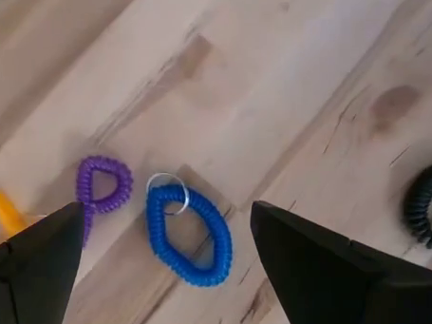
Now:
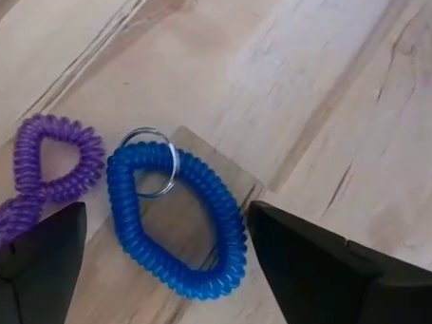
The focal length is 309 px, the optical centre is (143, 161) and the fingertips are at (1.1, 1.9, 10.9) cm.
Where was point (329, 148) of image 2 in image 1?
[285, 186]
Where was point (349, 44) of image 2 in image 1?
[309, 111]
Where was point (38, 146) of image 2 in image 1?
[91, 177]
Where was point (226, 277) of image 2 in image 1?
[216, 275]
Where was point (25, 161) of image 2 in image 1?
[82, 187]
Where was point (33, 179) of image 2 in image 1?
[88, 199]
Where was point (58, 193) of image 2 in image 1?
[103, 208]
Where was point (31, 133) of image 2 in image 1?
[86, 168]
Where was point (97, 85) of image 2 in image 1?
[130, 132]
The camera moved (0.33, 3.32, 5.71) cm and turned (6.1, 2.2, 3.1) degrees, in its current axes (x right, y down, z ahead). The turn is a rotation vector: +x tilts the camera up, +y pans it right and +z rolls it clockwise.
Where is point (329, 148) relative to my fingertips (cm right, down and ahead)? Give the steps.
In image 1: (285, 186)
Lens distortion: small
Without the rotation = (285, 186) rotated by (-6.1, -2.2, -3.1) degrees = (275, 211)
Shift in y = 211 - 148 = 63 px
Pixels from centre = 211 - 161 = 50 px
Depth = (focal length * move down - pixels from centre * move ahead) / shift = (309 * 3.32 - 50 * 5.71) / 63 = (1025.88 - 285.5) / 63 = 740.38 / 63 = 11.8 cm
Right of the camera = (x - centre x) * depth / focal length = (329 - 143) * 11.8 / 309 = 7.1 cm
Down from the camera = (y - centre y) * depth / focal length = (148 - 161) * 11.8 / 309 = -0.5 cm
From the fingertips = (right, down, depth) - fingertips = (7.1, -0.5, 11.8) - (1.1, 1.9, 10.9) = (6.0, -2.4, 0.9) cm
Between the fingers? no
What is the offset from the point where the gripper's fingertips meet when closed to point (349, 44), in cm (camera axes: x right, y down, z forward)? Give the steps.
In image 1: (309, 111)
Lens distortion: small
Without the rotation = (309, 111) rotated by (-6.1, -2.2, -3.1) degrees = (290, 137)
Shift in y = 137 - 44 = 93 px
Pixels from centre = 137 - 161 = -24 px
Depth = (focal length * move down - pixels from centre * move ahead) / shift = (309 * 3.32 - (-24) * 5.71) / 93 = (1025.88 - (-137.04)) / 93 = 1162.92 / 93 = 12.5 cm
Right of the camera = (x - centre x) * depth / focal length = (349 - 143) * 12.5 / 309 = 8.3 cm
Down from the camera = (y - centre y) * depth / focal length = (44 - 161) * 12.5 / 309 = -4.7 cm
From the fingertips = (right, down, depth) - fingertips = (8.3, -4.7, 12.5) - (1.1, 1.9, 10.9) = (7.2, -6.6, 1.6) cm
Between the fingers? no
